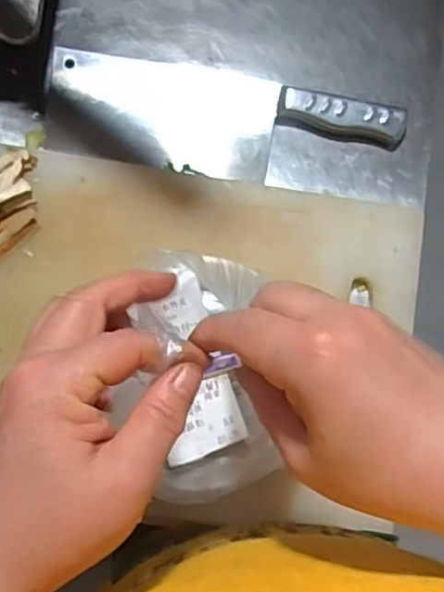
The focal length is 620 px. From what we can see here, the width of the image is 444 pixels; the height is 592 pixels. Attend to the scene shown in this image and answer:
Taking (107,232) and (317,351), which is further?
(107,232)

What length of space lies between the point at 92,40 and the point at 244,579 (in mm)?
477

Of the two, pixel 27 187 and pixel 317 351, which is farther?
pixel 27 187

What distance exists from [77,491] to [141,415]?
0.136ft

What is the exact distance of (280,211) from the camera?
20.66 inches

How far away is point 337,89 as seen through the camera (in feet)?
1.864

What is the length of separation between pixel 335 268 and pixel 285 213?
0.062 m

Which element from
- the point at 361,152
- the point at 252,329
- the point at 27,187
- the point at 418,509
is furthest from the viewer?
the point at 361,152

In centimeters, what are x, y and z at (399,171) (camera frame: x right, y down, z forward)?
(15.7, -10.8, 55.5)

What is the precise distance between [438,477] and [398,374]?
0.039 m

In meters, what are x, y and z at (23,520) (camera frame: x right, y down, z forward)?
(-0.070, 0.080, 0.214)

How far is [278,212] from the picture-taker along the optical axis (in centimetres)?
52.4

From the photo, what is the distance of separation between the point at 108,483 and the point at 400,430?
10.7 centimetres

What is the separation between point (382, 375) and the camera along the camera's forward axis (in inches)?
8.56

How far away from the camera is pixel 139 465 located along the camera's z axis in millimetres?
230

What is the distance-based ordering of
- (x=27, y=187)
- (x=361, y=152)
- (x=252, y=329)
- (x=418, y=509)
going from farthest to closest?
1. (x=361, y=152)
2. (x=27, y=187)
3. (x=252, y=329)
4. (x=418, y=509)

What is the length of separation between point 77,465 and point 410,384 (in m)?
0.123

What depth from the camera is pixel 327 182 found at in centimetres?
54.9

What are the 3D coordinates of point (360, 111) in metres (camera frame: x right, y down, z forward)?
(0.118, -0.156, 0.542)

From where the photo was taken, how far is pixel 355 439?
0.215 meters

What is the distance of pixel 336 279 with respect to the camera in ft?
1.689

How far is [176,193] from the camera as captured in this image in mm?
518

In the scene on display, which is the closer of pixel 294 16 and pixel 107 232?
pixel 107 232
